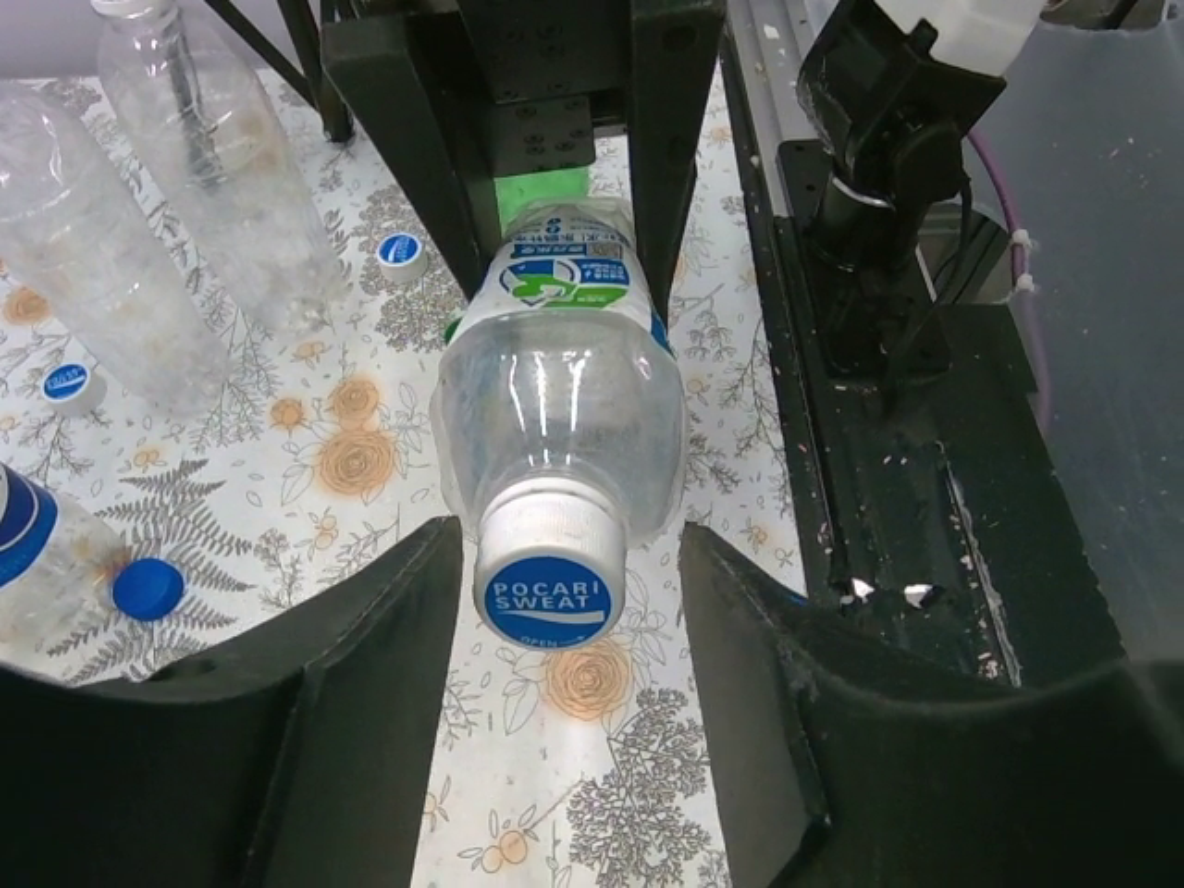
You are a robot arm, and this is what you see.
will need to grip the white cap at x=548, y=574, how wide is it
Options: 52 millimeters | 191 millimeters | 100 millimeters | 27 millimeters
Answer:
27 millimeters
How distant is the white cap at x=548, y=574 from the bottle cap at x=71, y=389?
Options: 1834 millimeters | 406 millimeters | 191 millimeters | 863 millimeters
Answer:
406 millimeters
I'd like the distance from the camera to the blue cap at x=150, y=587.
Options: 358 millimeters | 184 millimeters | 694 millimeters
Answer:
358 millimeters
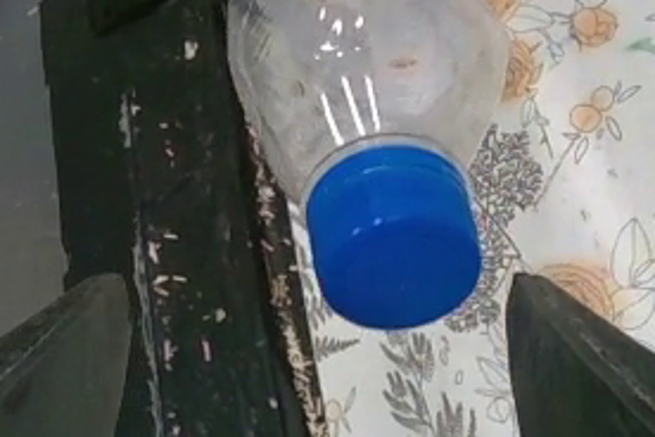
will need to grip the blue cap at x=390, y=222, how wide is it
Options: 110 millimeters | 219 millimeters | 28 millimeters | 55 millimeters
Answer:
28 millimeters
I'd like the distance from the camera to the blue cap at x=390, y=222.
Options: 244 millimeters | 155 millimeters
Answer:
155 millimeters
